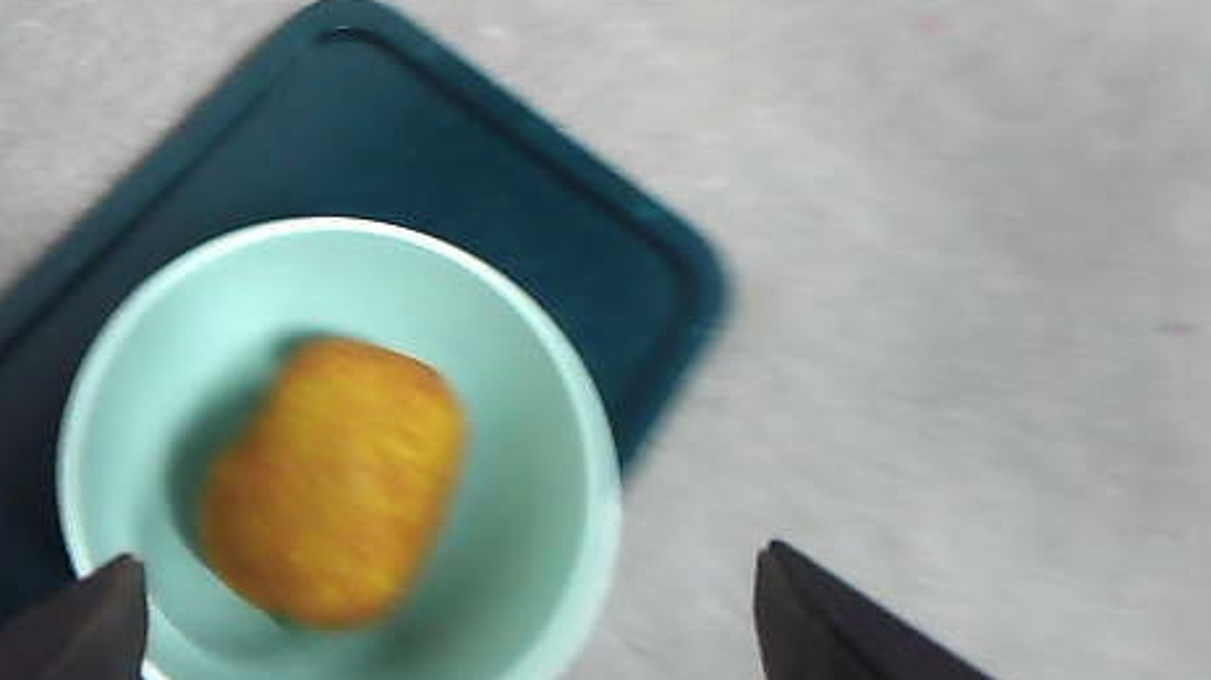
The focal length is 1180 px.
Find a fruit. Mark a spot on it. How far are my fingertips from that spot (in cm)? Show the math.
Where the fingertips would meet: pixel (466, 582), depth ≈ 12.3 cm
Fruit: pixel (336, 482), depth ≈ 27.4 cm
Ahead = object depth - fingertip depth = 27.4 - 12.3 = 15.1 cm
Right of the fingertips ≈ -2.9 cm
Down from the fingertips ≈ 1.3 cm
Straight-line distance = √(ahead² + right² + down²) = √(15.1² + (-2.9)² + 1.3²) = 15.4 cm
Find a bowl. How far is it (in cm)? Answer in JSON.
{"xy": [555, 571], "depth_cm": 27.5}
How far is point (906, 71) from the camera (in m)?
0.431
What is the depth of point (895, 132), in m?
0.418
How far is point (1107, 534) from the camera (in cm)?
37.0
